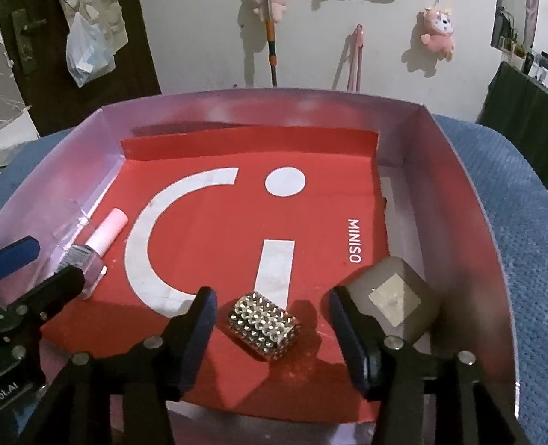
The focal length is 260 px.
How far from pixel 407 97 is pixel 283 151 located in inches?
48.83

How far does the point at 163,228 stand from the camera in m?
0.190

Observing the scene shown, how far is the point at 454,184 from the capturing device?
121 millimetres

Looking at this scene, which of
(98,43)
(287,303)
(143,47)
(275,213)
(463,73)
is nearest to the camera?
(287,303)

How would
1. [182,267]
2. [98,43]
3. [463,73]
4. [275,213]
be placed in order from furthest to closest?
1. [463,73]
2. [98,43]
3. [275,213]
4. [182,267]

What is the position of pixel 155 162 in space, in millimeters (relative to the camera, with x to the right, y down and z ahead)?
(-122, -62, 245)

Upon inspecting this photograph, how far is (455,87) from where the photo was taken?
963mm

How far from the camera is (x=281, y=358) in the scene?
0.410ft

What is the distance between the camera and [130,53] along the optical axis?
94.4cm

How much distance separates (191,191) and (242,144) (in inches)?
2.44

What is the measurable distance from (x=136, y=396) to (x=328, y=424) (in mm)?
96

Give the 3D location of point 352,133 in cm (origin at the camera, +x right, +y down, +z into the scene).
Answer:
(6.5, -7.4, 20.3)

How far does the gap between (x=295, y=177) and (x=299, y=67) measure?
1.131 m

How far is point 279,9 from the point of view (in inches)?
32.13

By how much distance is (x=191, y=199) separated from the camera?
0.682 ft

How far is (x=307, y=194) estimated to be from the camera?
0.199 metres

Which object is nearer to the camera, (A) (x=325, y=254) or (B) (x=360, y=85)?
(A) (x=325, y=254)

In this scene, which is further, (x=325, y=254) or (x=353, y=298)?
(x=325, y=254)

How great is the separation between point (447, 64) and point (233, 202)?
1.339m

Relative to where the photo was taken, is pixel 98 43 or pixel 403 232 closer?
pixel 403 232

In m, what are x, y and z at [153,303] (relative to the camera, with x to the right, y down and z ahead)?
(-0.077, 0.052, 0.149)

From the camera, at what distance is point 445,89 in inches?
39.09

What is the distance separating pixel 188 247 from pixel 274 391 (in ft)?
0.366
